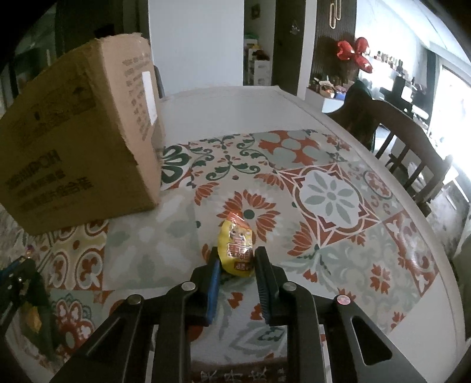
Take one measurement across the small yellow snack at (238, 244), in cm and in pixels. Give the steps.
Real span ≈ 2.1 cm
Endpoints: (218, 245), (252, 244)
Span in pixels = √((252 - 218)² + (245 - 244)²) = 34 px
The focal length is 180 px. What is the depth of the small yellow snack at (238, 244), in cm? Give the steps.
Distance from the camera = focal length × real span / span in pixels = 180 × 2.1 / 34 = 11.1 cm
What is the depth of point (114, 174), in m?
0.111
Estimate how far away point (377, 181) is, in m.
0.189
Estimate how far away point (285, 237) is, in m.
0.141
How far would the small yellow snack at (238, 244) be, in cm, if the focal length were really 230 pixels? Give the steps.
Distance from the camera = focal length × real span / span in pixels = 230 × 2.1 / 34 = 14.2 cm
